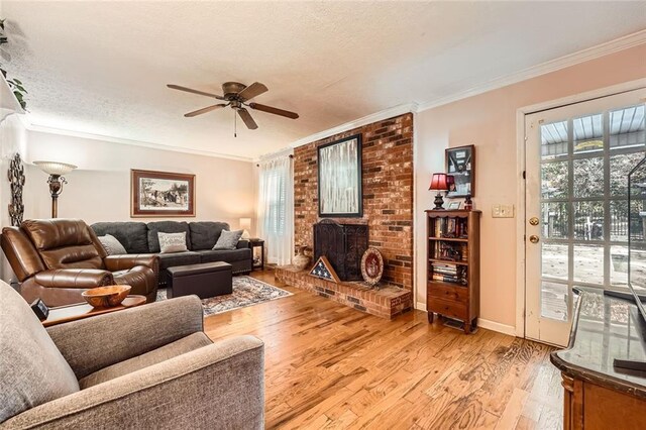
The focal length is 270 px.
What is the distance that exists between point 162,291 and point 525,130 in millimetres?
4811

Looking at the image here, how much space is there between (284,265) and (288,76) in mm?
3223

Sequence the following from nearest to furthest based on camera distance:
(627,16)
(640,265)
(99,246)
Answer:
(640,265) < (627,16) < (99,246)

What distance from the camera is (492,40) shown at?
78.6 inches

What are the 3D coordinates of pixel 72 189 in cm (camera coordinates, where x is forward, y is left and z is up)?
(425, 388, 40)

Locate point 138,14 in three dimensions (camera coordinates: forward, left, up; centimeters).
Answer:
(172, 115, 126)

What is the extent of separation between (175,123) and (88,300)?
2873 millimetres

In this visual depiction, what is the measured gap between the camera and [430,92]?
9.32ft

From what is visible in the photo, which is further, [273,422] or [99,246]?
[99,246]

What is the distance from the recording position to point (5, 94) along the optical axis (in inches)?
71.9

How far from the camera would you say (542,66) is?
2303 mm

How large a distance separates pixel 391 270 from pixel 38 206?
5061mm

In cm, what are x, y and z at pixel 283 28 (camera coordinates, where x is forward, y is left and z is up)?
(185, 27, 126)

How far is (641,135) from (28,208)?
668 centimetres

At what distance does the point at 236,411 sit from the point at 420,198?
9.06 ft

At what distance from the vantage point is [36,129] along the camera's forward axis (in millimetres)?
3949

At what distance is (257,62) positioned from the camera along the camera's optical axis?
7.39 ft

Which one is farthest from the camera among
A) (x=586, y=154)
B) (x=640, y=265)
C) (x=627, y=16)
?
(x=586, y=154)

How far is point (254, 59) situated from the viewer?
2211 millimetres

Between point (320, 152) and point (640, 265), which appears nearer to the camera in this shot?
point (640, 265)

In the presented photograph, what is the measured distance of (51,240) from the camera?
2566 mm

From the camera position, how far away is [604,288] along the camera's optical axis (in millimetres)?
2098

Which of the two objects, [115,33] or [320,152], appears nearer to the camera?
[115,33]
